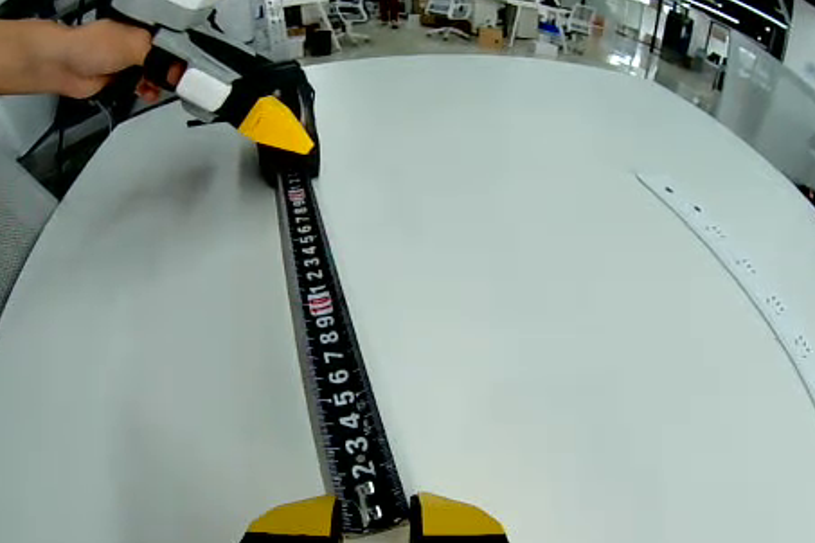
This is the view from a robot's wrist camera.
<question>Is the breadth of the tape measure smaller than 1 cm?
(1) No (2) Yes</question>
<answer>(1) No</answer>
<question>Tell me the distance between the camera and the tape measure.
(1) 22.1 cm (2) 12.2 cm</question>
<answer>(2) 12.2 cm</answer>
